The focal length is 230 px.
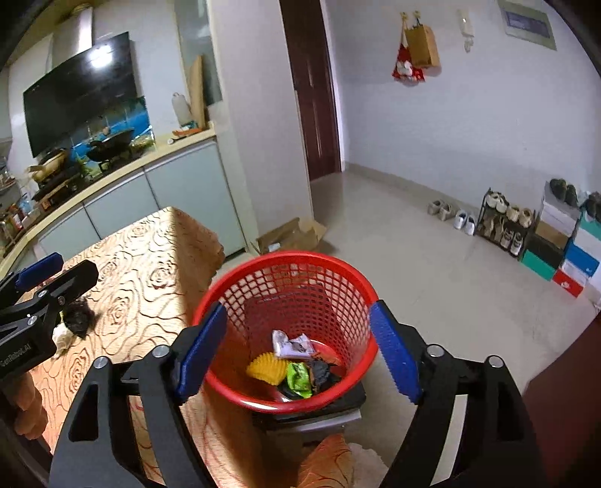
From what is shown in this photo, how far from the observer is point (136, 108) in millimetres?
1021

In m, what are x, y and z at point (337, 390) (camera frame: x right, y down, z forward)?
(0.031, 0.116, 0.159)

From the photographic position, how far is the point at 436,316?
87.3cm

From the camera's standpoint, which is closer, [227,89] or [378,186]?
[227,89]

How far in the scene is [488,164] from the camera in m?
1.104

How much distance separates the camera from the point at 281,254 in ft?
1.014

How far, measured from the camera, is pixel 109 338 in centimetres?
21.1

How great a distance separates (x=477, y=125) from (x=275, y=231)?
1497 mm

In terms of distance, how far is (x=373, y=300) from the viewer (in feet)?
0.750

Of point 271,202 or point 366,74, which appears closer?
point 271,202

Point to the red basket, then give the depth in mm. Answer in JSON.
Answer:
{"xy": [289, 278], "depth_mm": 323}

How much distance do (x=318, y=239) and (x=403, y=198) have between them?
40.84 inches

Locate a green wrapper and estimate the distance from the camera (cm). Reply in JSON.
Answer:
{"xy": [299, 377], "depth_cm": 27.8}

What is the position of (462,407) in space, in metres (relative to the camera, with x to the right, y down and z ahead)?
(0.613, 0.599, 0.535)

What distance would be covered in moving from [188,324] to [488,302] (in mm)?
1243

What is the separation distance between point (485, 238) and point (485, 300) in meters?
0.567

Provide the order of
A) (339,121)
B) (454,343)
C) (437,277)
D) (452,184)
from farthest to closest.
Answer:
(339,121) → (452,184) → (437,277) → (454,343)

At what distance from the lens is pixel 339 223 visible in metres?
1.549

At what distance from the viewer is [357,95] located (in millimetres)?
1728

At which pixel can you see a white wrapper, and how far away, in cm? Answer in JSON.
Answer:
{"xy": [291, 344], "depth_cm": 33.3}
